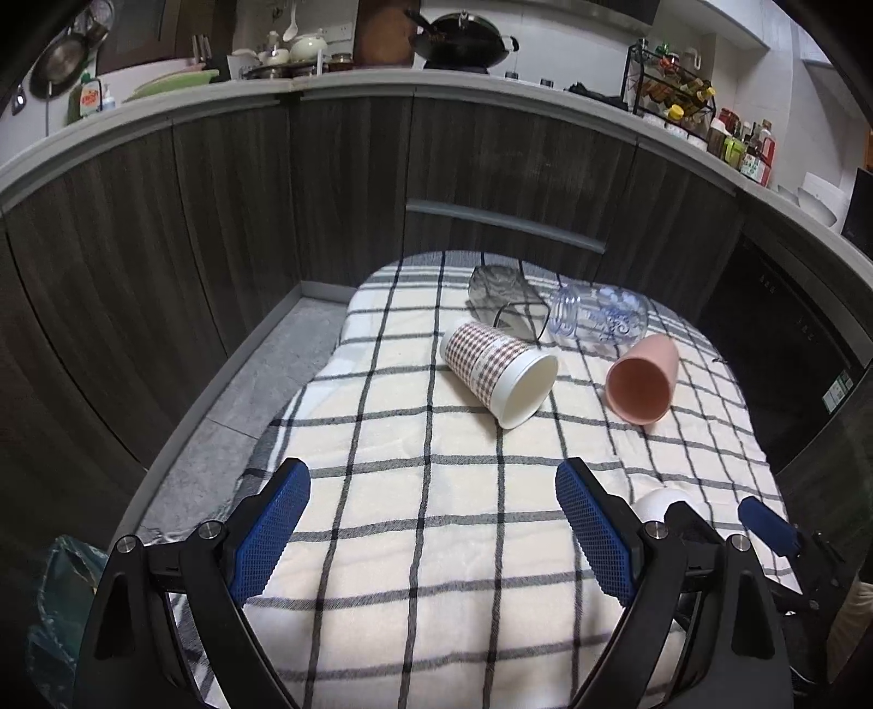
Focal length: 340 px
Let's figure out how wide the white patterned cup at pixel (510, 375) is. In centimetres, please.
Somewhere near 5.8cm.
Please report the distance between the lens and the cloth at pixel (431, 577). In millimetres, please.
Depth: 190mm.
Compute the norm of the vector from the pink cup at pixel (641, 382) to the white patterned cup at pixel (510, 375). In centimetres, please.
About 16.8cm.
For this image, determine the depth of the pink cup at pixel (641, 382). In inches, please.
I'd say 11.9in.
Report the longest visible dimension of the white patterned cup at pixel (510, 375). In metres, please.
Roughly 0.106m.
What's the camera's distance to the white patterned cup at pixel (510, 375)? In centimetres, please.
Somewhere near 24.8cm.
